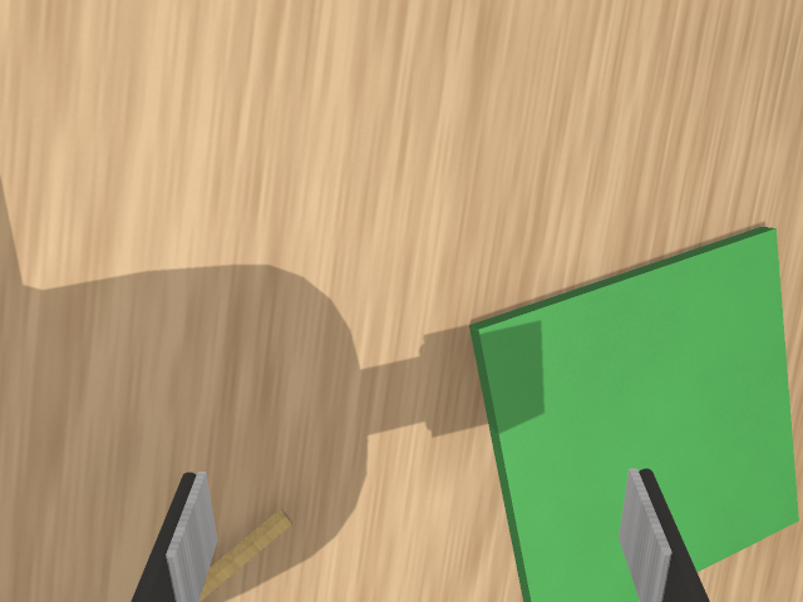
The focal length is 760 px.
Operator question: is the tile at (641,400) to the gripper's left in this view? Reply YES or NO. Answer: NO
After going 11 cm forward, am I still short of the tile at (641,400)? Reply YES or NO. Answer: NO
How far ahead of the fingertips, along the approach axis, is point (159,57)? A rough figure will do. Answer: 5 cm
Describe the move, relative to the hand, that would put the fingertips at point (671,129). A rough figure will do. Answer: right by 7 cm, then up by 5 cm, then forward by 9 cm
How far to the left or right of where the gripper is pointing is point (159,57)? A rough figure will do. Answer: left by 5 cm
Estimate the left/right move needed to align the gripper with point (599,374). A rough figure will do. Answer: right by 5 cm
